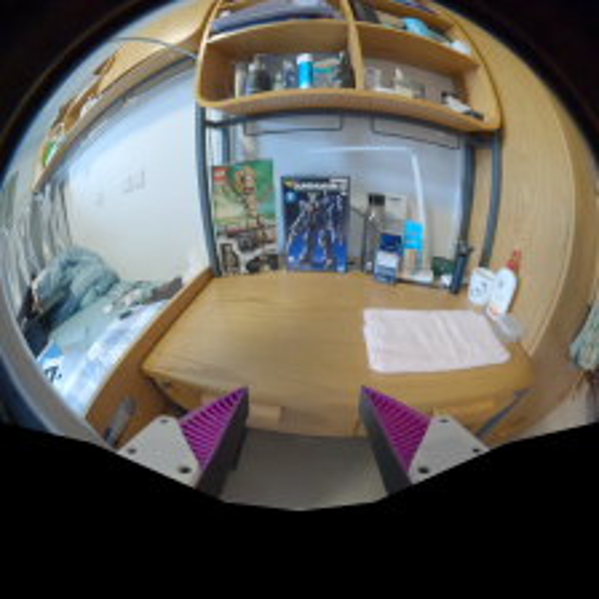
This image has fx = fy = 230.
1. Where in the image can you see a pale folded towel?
(x=431, y=338)
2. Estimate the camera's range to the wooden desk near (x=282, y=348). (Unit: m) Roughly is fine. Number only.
0.46
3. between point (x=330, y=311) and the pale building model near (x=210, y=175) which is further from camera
not in frame
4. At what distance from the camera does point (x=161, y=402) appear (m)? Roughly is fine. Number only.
0.47
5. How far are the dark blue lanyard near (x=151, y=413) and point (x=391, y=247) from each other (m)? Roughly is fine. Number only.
not found
